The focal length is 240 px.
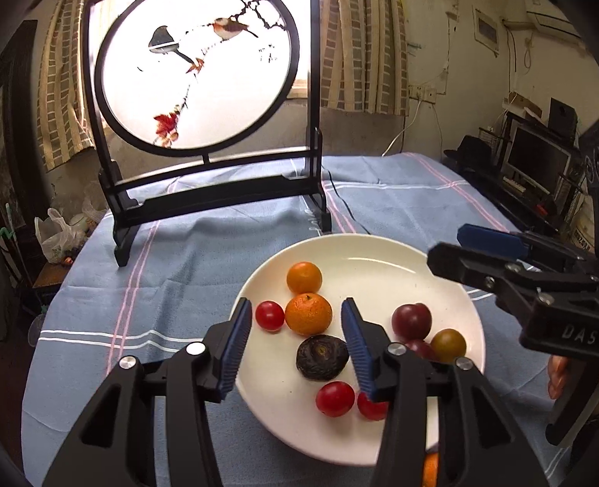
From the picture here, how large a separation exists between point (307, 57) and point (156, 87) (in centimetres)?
21.6

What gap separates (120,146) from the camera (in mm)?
802

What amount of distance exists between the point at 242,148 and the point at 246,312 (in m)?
0.998

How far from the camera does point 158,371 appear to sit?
67 mm

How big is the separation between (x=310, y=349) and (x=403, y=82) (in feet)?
3.326

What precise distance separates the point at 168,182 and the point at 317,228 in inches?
14.58

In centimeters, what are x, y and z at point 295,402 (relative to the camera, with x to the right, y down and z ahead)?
(-0.3, 13.1, 16.4)

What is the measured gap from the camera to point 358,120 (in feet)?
3.183

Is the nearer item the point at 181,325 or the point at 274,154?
the point at 181,325

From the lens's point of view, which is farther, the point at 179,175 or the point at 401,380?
the point at 179,175

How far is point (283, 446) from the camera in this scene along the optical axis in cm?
13.7

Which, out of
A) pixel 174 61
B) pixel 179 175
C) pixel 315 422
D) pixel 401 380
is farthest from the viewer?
pixel 179 175

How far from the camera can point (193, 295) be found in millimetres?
259

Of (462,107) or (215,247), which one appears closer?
(215,247)

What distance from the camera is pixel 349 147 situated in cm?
105.3

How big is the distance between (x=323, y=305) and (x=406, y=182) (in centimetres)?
43.0

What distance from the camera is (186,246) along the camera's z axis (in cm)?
32.0

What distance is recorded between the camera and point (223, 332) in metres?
0.091

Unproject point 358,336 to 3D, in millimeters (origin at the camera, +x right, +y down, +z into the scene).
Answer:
(25, 38, 91)

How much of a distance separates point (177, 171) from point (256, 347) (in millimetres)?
276

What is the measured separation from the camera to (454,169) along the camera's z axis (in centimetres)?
106.4

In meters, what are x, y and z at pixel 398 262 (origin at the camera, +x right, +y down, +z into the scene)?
(0.124, 0.023, 0.277)

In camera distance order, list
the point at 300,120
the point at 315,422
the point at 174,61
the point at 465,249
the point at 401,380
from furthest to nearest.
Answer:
the point at 300,120
the point at 174,61
the point at 315,422
the point at 465,249
the point at 401,380
